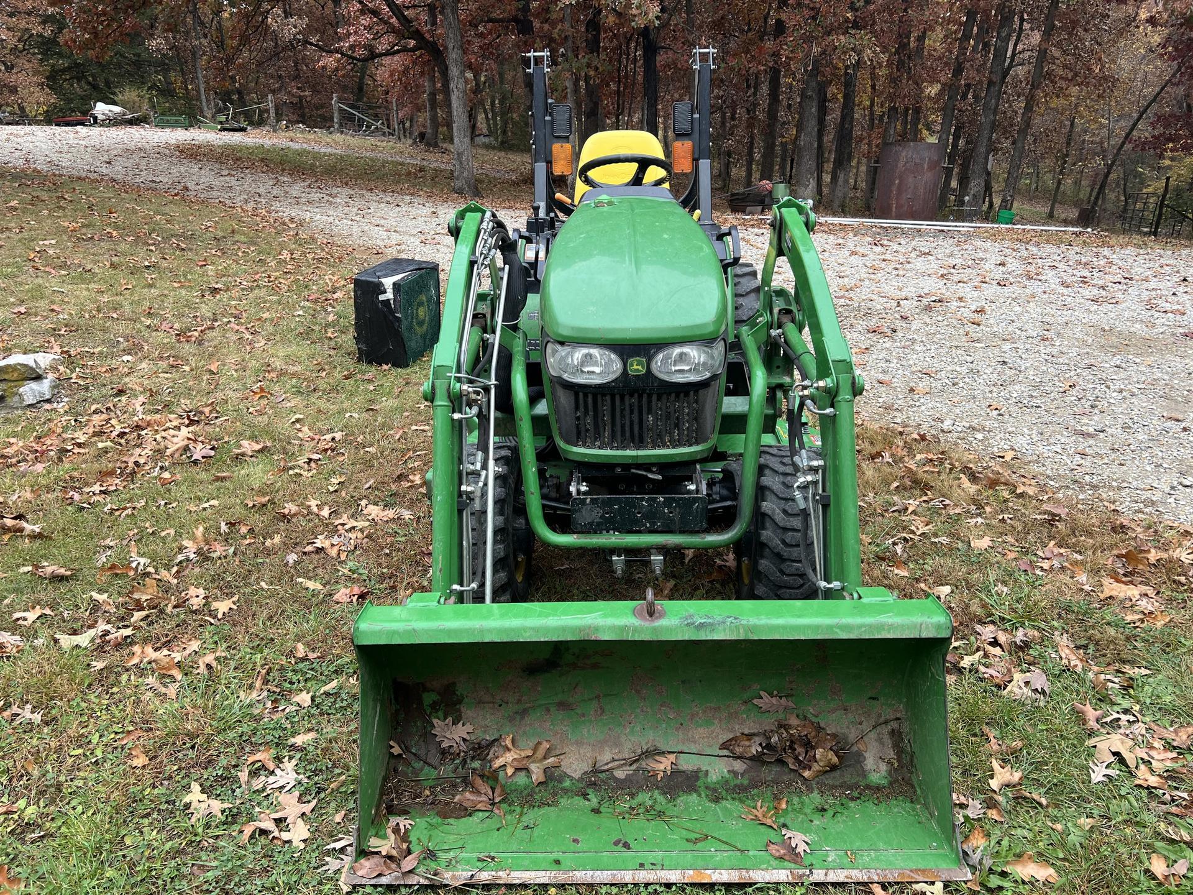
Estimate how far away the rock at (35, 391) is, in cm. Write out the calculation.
Endpoints: (6, 400), (57, 388)
Physical size ~ 39.3 cm
Size in the image = sqrt((57 - 6)**2 + (400 - 388)**2) = 52 px
Focal length ~ 840 px
Distance = focal length * physical size / size in the image = 840 * 39.3 / 52 = 634.8 cm
